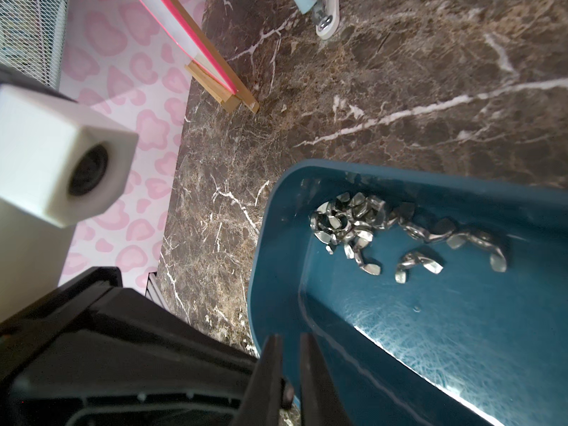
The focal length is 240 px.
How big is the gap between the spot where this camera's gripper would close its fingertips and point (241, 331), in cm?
27.4

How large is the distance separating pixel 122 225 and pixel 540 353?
2.397 ft

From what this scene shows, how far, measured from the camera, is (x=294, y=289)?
25.2 centimetres

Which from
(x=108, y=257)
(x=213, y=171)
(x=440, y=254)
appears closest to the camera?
(x=440, y=254)

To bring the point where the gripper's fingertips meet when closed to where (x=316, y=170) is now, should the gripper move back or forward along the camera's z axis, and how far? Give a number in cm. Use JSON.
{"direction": "forward", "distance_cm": 9.7}

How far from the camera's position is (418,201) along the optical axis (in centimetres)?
17.5

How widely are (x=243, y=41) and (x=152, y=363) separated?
1.504 feet

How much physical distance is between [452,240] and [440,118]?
0.087 meters

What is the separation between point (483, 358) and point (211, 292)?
368 mm

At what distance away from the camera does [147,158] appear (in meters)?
0.601

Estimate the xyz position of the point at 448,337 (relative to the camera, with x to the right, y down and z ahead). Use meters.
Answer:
(0.113, 0.080, 0.163)

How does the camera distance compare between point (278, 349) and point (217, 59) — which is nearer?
point (278, 349)

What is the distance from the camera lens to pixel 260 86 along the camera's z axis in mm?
359

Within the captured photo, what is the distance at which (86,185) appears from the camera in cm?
7.1

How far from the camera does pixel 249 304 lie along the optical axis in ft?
0.719

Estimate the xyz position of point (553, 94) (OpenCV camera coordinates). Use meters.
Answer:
(0.159, -0.065, 0.139)

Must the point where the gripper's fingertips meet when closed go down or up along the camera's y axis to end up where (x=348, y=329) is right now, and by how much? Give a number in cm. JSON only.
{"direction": "down", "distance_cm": 4.8}

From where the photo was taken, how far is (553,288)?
0.131 meters

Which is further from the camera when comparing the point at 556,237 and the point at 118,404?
the point at 556,237

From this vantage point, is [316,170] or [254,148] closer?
[316,170]

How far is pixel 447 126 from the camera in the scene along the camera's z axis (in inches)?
6.99

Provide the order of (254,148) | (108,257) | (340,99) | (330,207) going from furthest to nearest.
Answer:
(108,257) → (254,148) → (340,99) → (330,207)

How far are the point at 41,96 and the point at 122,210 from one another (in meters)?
0.634

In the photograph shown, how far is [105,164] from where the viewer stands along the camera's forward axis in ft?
0.249

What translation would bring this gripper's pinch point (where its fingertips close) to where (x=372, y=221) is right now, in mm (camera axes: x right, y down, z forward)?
(72, -44, 103)

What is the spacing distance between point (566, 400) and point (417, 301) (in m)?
0.079

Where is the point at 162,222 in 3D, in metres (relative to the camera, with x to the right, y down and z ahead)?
(-0.337, 0.025, 0.663)
